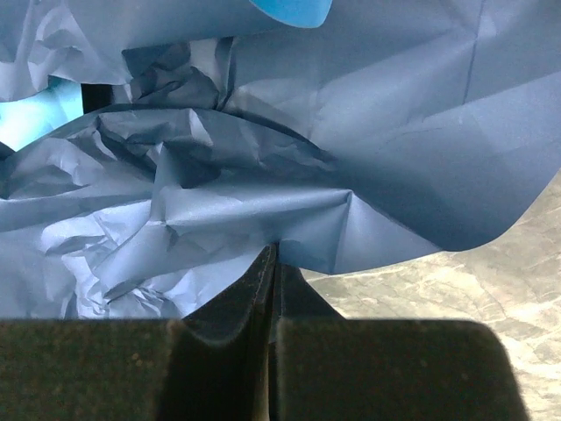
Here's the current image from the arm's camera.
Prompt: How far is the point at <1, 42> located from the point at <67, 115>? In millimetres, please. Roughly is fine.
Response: 49 millimetres.

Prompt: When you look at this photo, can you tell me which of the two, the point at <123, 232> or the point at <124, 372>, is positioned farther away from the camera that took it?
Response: The point at <123, 232>.

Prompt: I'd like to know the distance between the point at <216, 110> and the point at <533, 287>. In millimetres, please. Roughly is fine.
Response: 166 millimetres.

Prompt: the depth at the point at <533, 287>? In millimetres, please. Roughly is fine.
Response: 171 millimetres.

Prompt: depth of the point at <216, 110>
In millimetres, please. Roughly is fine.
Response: 172 millimetres.

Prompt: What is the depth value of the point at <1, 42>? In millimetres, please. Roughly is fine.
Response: 157 millimetres.

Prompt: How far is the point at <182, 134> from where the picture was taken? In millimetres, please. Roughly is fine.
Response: 155 millimetres.

